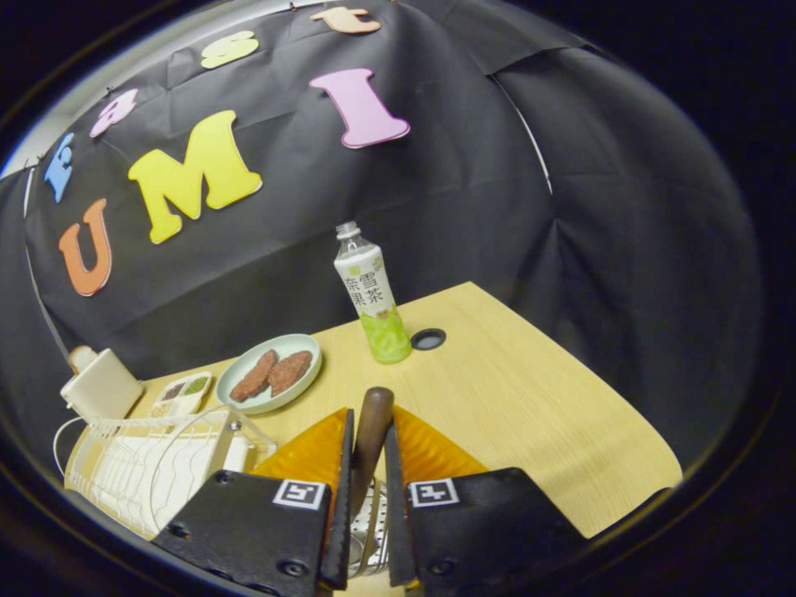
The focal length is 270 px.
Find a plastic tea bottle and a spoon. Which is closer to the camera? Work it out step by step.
Plastic tea bottle: at (372, 298), depth ≈ 32.4 cm
Spoon: at (376, 406), depth ≈ 12.2 cm
Compare the depths: 12.2 < 32.4
Closer: spoon
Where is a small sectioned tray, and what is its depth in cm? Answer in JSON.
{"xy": [183, 393], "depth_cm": 42.4}
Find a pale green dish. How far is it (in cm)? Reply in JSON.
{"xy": [307, 347], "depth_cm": 46.1}
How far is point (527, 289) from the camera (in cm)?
68.8
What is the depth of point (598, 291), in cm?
52.8
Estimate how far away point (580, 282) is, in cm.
59.1
